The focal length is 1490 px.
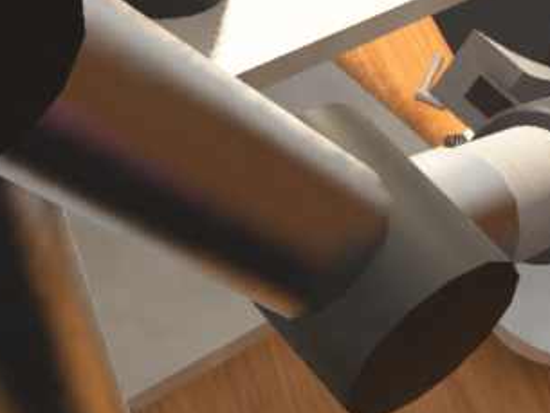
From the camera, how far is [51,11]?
1.073 feet

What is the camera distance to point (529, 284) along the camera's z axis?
0.930 meters

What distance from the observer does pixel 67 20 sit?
33.3 cm

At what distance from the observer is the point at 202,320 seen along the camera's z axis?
832 millimetres
